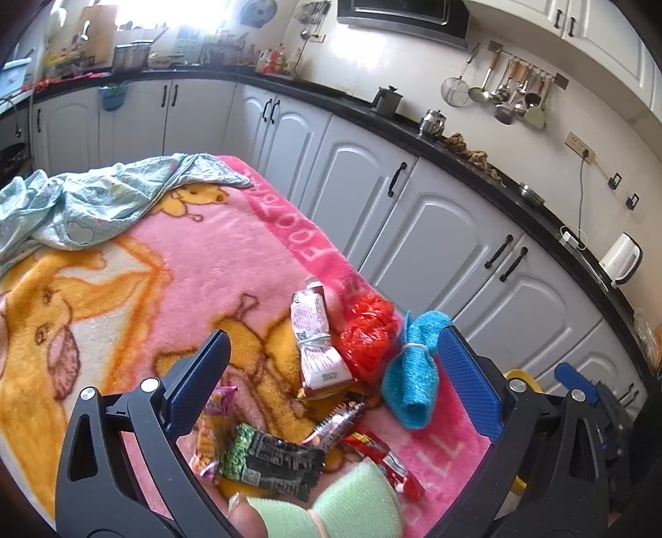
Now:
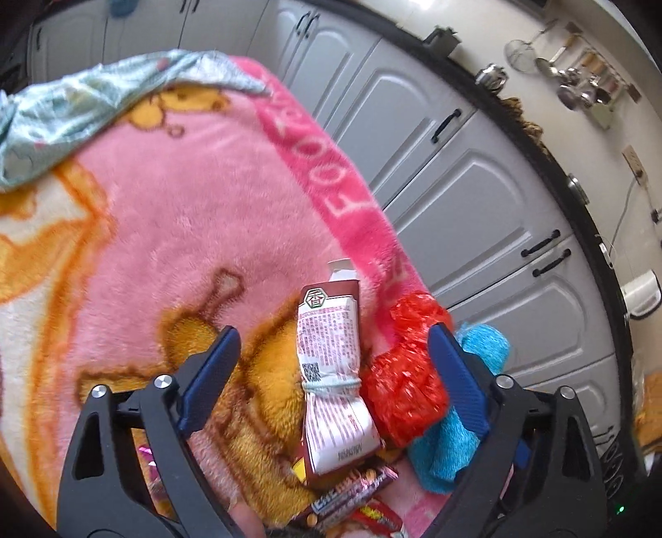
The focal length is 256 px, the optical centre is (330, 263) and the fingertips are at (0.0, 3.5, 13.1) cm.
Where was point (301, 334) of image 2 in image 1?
[294, 318]
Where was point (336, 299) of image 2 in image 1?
[310, 296]
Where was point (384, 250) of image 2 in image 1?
[342, 274]
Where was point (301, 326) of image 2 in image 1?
[293, 314]
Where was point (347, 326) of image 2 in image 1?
[318, 308]
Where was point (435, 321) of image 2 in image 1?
[378, 306]
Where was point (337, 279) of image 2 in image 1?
[310, 287]
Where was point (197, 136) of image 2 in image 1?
[212, 220]
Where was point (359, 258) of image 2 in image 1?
[325, 281]
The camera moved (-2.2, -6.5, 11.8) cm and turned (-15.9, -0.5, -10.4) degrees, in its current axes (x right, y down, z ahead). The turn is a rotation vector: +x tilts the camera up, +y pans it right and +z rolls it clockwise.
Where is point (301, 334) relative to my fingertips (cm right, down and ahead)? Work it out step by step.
Same point in image 1: (294, 318)
Lens distortion: small
Without the rotation = (294, 318) rotated by (15.9, 0.5, 10.4) degrees = (294, 239)
Disparity in y = 239 - 334 = -95 px
Pixels from centre = 239 - 263 = -24 px
Depth = (focal length × move down - pixels from centre × move ahead) / disparity = (256 × (-6.5) - (-24) × 11.8) / (-95) = (-1664 - (-283.2)) / (-95) = -1380.8 / (-95) = 14.5 cm
Right of the camera ≈ -1.7 cm
Down from the camera ≈ 4.2 cm
Offset = (right, down, depth) - fingertips = (-1.7, 4.2, 14.5) - (0.0, 3.5, 13.1) = (-1.7, 0.7, 1.4) cm
Is that point where the fingertips would close? maybe
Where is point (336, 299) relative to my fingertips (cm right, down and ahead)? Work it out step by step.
Same point in image 1: (310, 296)
Lens distortion: small
Without the rotation = (310, 296) rotated by (15.9, 0.5, 10.4) degrees = (313, 221)
Disparity in y = 221 - 299 = -78 px
Pixels from centre = 221 - 263 = -42 px
Depth = (focal length × move down - pixels from centre × move ahead) / disparity = (256 × (-6.5) - (-42) × 11.8) / (-78) = (-1664 - (-495.6)) / (-78) = -1168.4 / (-78) = 15.0 cm
Right of the camera = (x - centre x) × depth / focal length = (336 - 330) × 15.0 / 256 = 0.4 cm
Down from the camera = (y - centre y) × depth / focal length = (299 - 263) × 15.0 / 256 = 2.1 cm
Offset = (right, down, depth) - fingertips = (0.4, 2.1, 15.0) - (0.0, 3.5, 13.1) = (0.4, -1.4, 1.9) cm
Is that point where the fingertips would close? no
